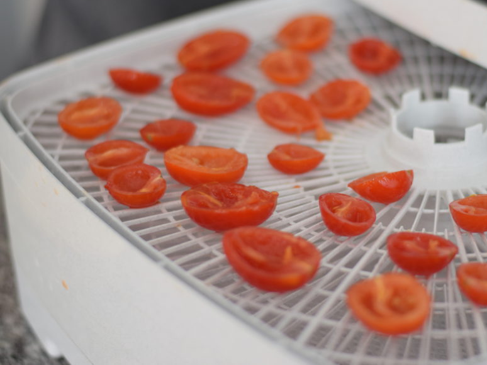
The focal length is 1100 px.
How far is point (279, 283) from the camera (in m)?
0.366
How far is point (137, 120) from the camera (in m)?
0.481
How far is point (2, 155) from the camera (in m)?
0.441
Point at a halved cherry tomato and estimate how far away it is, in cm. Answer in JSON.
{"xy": [271, 257], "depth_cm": 37.8}
